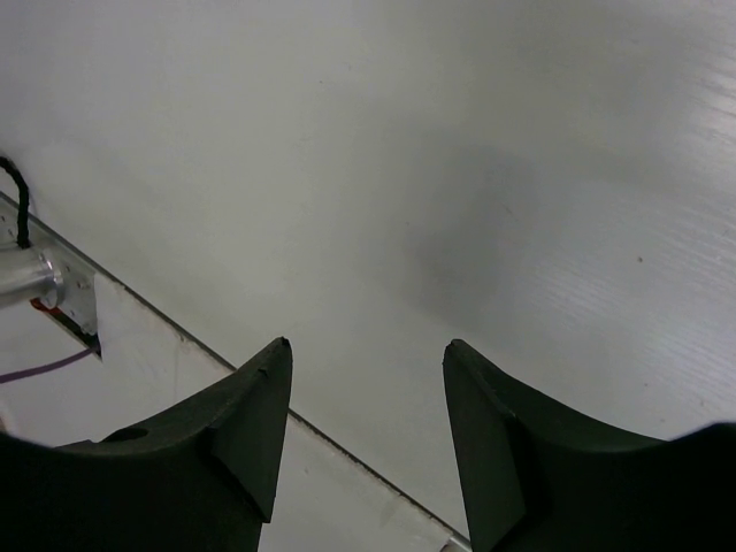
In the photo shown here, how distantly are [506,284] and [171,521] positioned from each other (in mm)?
208

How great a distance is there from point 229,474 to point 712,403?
0.227m

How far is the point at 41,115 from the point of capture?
0.410 metres

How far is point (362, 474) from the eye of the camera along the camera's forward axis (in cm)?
35.3

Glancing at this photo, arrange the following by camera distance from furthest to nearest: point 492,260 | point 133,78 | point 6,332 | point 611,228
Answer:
point 6,332
point 133,78
point 492,260
point 611,228

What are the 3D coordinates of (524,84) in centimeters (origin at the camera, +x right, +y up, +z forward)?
(6.7, 8.9, 20.3)

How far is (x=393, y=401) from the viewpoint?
0.313 m

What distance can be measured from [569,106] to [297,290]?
0.677 feet

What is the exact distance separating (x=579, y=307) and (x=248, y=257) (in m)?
0.226

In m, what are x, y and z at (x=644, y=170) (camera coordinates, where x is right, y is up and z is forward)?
(0.115, 0.048, 0.192)

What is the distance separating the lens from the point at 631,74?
18.2 cm

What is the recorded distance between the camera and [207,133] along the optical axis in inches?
12.28

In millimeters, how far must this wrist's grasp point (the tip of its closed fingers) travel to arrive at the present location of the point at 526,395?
64

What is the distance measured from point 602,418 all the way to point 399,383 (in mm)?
123

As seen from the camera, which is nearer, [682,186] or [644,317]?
[682,186]

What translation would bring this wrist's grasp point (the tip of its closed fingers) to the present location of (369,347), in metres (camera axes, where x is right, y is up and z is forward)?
(-0.002, -0.023, 0.158)

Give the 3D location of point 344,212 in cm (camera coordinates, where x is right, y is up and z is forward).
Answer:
(-2.0, 4.3, 27.8)

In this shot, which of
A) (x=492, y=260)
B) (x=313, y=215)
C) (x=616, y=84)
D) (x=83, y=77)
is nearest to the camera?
(x=616, y=84)

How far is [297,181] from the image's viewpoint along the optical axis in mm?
288

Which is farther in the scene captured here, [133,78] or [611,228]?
[133,78]

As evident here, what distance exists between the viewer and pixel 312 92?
0.852ft

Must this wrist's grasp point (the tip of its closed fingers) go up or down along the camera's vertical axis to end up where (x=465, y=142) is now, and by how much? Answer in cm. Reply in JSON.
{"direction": "up", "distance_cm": 9.1}

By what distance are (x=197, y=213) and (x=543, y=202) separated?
10.02 inches

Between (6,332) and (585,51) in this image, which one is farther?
(6,332)

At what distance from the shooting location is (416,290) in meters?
0.272

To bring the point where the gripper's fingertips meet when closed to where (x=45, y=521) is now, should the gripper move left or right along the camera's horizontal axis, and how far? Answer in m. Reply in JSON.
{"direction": "left", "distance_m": 0.028}

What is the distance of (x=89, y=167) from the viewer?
0.399 m
